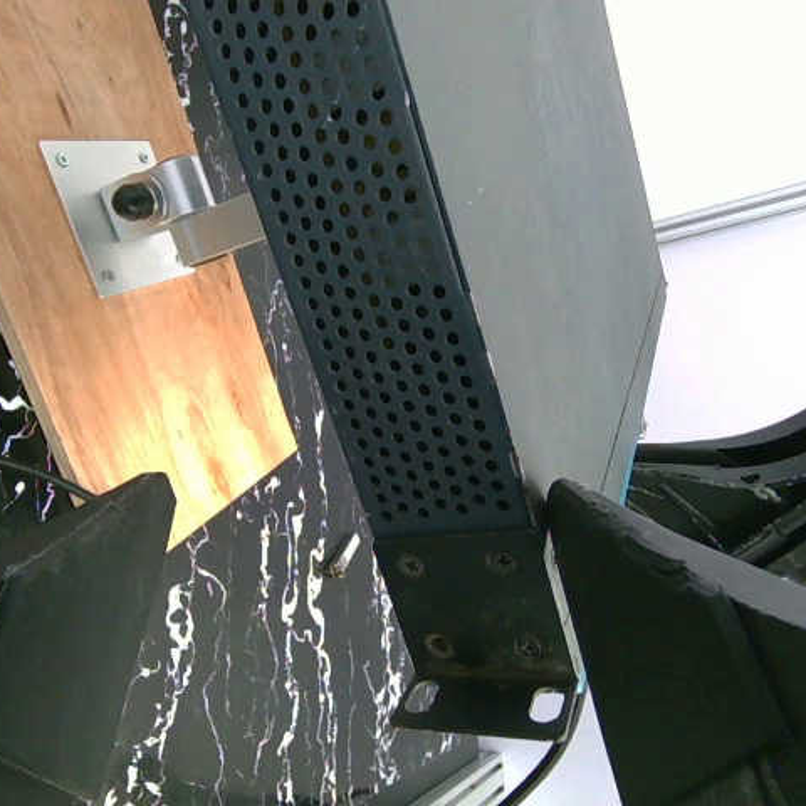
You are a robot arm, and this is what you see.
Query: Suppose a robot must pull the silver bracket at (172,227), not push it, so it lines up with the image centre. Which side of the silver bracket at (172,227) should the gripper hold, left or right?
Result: right
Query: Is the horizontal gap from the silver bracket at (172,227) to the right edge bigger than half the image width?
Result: yes
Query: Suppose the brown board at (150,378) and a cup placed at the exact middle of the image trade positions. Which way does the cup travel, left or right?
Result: left
